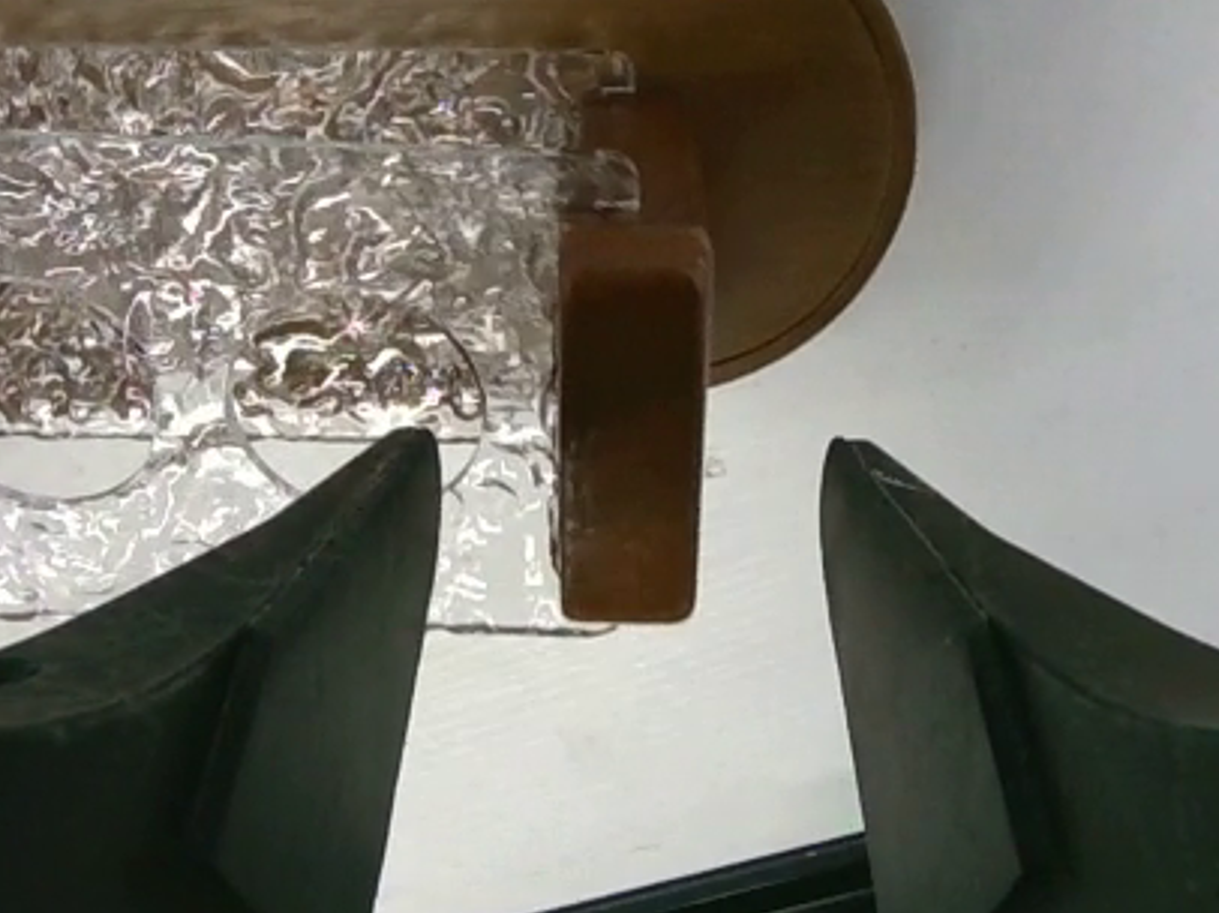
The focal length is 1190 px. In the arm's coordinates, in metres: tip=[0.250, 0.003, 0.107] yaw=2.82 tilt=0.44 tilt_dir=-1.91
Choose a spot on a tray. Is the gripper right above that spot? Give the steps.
Tray: pixel (776, 46)
Where the gripper would land: (625, 446)
Gap right in the picture ≈ 0.026 m
Gap up in the picture ≈ 0.034 m
Picture right, in the arm's axes = (cos(yaw), sin(yaw)) = (cos(2.82), sin(2.82)) = (-0.949, 0.316)
Picture up, in the arm's axes = (-sin(yaw), cos(yaw)) = (-0.316, -0.949)
Move = gap right · picture right + gap up · picture up = 0.026 · (-0.949, 0.316) + 0.034 · (-0.316, -0.949) = (-0.035, -0.024) m
Target = tip + move = (0.250, 0.003) + (-0.035, -0.024) = (0.215, -0.021) m
Distance to move = √((-0.035)² + (-0.024)²) = 0.042 m
Lined up (within 0.02 m)? 0.042 ≥ 0.02, so no
